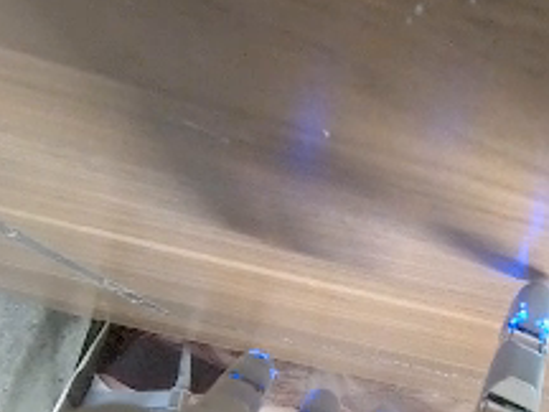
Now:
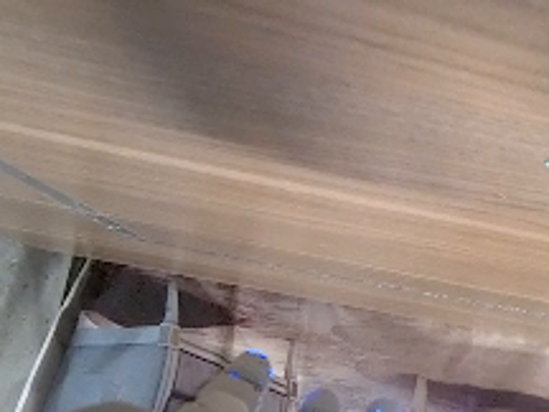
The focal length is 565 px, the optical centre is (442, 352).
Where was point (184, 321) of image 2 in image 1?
[195, 386]
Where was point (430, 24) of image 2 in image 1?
[461, 180]
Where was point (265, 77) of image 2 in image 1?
[302, 204]
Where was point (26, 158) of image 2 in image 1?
[63, 244]
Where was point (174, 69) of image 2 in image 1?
[217, 193]
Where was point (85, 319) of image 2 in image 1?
[99, 381]
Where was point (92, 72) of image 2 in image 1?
[140, 189]
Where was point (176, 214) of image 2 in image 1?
[200, 296]
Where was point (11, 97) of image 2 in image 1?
[60, 201]
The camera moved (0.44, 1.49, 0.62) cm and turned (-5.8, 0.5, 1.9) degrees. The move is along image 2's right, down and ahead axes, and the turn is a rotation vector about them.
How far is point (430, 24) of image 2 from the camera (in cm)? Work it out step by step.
Match in image 1: (461, 180)
Lens distortion: small, but non-square pixels can throw off triangulation
Estimated depth ≈ 12.2 cm
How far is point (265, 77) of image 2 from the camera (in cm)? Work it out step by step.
Match in image 1: (302, 204)
Lens distortion: small, but non-square pixels can throw off triangulation
Estimated depth ≈ 16.0 cm
